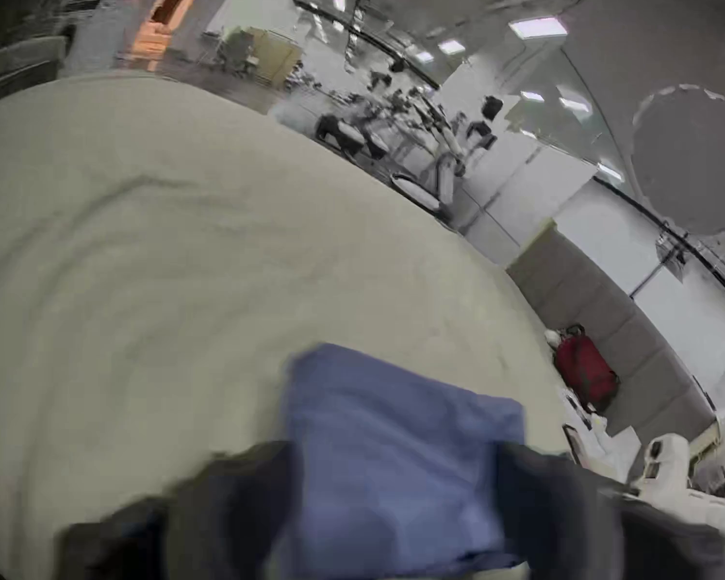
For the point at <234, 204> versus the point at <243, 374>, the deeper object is the point at <234, 204>.
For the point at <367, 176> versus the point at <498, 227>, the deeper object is the point at <498, 227>.
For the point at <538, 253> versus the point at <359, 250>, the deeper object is the point at <538, 253>.
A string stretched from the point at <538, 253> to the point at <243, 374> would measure 135.5 cm.
